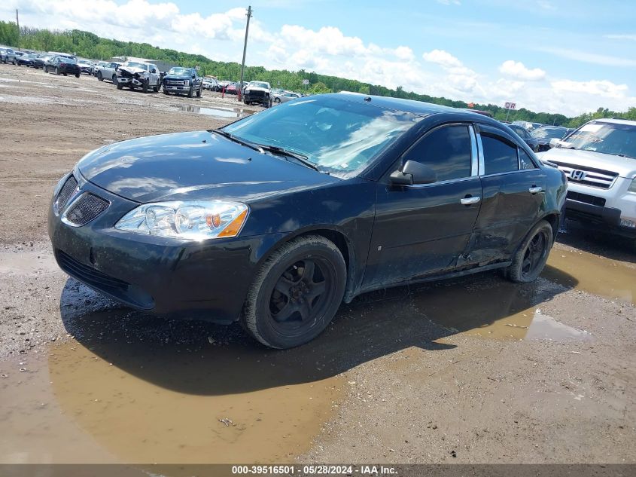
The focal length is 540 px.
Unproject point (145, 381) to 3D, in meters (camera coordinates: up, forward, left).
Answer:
(-0.82, 3.09, 0.99)

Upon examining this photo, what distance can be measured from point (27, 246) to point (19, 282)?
2.77 feet

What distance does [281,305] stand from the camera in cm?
362

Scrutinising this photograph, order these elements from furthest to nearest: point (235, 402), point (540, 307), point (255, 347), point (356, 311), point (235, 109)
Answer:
point (235, 109) > point (540, 307) > point (356, 311) > point (255, 347) > point (235, 402)

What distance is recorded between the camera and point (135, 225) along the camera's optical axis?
10.3 ft

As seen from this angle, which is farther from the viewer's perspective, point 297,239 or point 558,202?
point 558,202

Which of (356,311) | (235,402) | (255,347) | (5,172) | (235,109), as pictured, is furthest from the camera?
(235,109)

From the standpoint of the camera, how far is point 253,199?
130 inches

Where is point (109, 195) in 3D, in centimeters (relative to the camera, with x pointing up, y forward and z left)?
(26, 333, 129)

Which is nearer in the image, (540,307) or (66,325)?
(66,325)

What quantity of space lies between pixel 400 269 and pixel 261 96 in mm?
36998

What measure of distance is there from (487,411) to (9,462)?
261 centimetres

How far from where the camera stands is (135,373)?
3.15 meters

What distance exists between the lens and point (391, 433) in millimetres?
2975

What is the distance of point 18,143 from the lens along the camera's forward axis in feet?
30.5

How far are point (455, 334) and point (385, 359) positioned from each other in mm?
896

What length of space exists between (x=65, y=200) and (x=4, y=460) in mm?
1755

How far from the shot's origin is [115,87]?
124 ft

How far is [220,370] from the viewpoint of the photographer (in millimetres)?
3328

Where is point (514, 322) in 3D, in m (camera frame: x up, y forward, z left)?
(-0.77, 4.92, -1.79)

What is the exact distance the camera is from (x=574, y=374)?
4.05 meters

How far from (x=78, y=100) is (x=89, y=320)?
63.0 ft

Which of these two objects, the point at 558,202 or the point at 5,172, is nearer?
the point at 558,202
